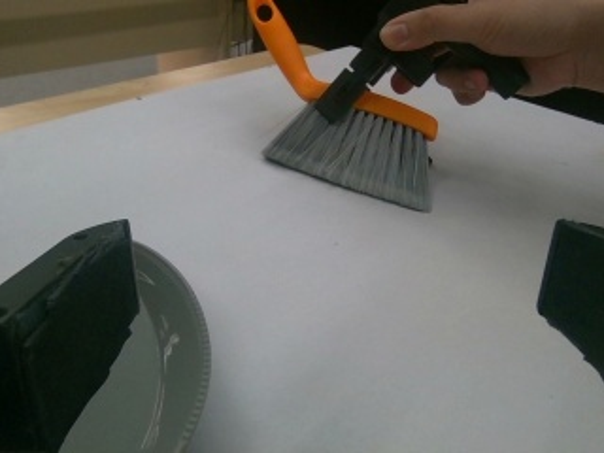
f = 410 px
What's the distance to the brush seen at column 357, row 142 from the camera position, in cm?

32.8 centimeters

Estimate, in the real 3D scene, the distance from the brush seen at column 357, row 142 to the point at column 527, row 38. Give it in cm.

13.1 centimeters

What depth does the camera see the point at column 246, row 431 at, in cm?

16.8 centimeters

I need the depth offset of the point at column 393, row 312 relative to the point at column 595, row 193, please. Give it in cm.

-13.9 centimeters

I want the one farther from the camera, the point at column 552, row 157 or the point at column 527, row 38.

the point at column 552, row 157

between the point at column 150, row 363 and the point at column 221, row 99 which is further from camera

the point at column 221, row 99

